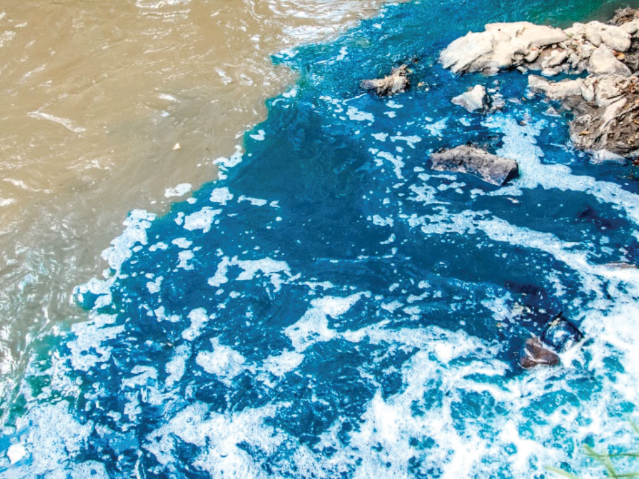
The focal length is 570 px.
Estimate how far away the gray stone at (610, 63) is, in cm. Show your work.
Edge pixels: (586, 69), (629, 69)
True size ~ 40.2 cm
Size in pixels = 629 - 586 = 43 px
Distance = focal length * true size / size in pixels = 570 * 40.2 / 43 = 532.9 cm
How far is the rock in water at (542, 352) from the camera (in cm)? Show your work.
Edge pixels: (519, 360), (559, 360)
True size ~ 22.4 cm
Size in pixels = 559 - 519 = 40 px
Distance = focal length * true size / size in pixels = 570 * 22.4 / 40 = 319.2 cm
